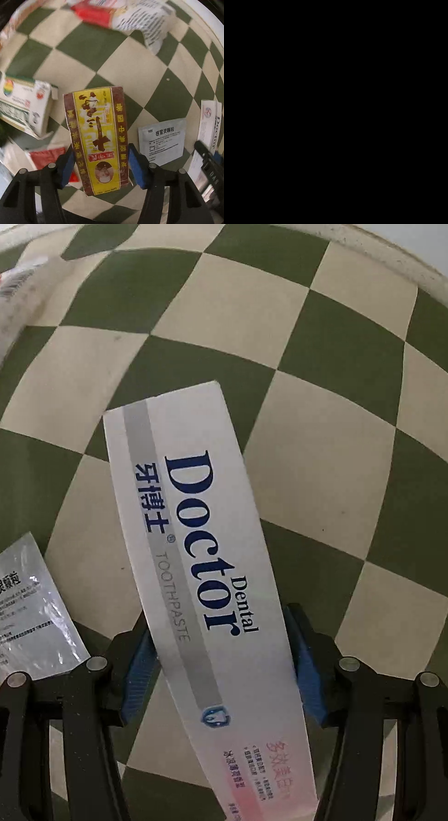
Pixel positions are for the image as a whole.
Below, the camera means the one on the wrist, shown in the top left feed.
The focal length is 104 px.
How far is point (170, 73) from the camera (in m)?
0.151
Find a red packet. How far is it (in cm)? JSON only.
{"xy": [45, 157], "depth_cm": 15.6}
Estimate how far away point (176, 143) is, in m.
0.164
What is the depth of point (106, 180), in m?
0.115
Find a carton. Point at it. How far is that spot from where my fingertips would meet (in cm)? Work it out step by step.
Where the fingertips would meet: pixel (100, 142), depth ≈ 13.1 cm
Carton: pixel (96, 138), depth ≈ 11.0 cm
Forward = object depth - fingertip depth = 11.0 - 13.1 = -2.1 cm
Right of the fingertips ≈ -0.4 cm
Down from the fingertips ≈ -1.1 cm
Distance = sqrt(forward^2 + right^2 + down^2) = sqrt((-2.1)^2 + (-0.4)^2 + (-1.1)^2) = 2.4 cm
